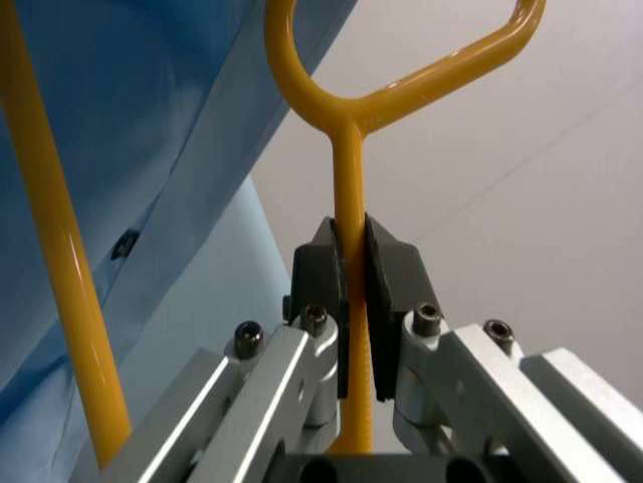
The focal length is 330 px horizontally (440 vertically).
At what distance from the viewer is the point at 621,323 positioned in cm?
56.7

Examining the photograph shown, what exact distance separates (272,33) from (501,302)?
60.7 centimetres

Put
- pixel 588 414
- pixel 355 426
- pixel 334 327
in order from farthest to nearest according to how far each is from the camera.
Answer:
pixel 355 426
pixel 334 327
pixel 588 414

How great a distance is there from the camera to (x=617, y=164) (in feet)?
2.033

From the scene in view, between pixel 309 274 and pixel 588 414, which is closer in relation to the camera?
pixel 588 414

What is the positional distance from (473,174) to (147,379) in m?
0.655

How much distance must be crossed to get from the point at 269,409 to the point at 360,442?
2.79 inches

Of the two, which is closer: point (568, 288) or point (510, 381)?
point (510, 381)

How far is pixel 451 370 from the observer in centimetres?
7.4

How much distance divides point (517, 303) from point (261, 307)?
46.1 centimetres

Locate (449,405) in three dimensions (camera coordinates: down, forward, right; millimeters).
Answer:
(28, 76, 30)

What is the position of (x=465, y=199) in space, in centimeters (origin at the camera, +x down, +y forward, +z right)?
(-6.4, 65.0, 28.9)

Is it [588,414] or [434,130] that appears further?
[434,130]

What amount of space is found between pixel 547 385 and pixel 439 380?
0.022 metres

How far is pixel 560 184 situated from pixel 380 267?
69.8 centimetres

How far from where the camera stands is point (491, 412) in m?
0.063

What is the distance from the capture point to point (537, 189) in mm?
634

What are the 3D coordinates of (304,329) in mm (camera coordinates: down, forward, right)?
(17, 87, -4)

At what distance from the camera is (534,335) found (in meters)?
0.582

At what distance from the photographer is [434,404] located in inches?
3.39

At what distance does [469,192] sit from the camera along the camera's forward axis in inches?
25.68

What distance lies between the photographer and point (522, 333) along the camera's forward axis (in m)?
0.586

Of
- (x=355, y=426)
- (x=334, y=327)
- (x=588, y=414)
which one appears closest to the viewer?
(x=588, y=414)
